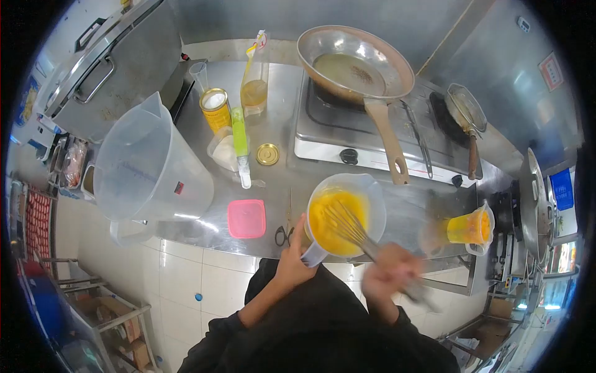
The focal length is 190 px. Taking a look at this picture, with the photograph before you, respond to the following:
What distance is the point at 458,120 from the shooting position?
0.409m

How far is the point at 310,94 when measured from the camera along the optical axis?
0.450 metres

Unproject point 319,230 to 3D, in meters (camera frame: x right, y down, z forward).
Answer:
(0.046, 0.082, 0.402)

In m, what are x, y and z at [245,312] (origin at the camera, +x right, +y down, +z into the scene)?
(-0.105, 0.240, 0.314)

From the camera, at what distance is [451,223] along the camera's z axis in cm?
48.9

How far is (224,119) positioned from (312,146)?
0.798ft

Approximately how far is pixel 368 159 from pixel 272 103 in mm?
349

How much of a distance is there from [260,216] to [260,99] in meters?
0.323

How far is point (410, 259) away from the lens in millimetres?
187

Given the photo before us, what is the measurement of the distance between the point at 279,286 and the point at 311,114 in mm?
393

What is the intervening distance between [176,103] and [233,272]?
1.169 meters

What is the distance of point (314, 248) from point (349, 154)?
255 mm

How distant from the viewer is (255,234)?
1.526ft

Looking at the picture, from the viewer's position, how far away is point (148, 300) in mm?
1042

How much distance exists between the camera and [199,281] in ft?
3.783

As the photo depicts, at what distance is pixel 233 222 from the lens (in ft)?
1.524

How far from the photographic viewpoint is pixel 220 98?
1.366 ft

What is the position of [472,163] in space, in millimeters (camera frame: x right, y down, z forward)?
(507, -81, 373)
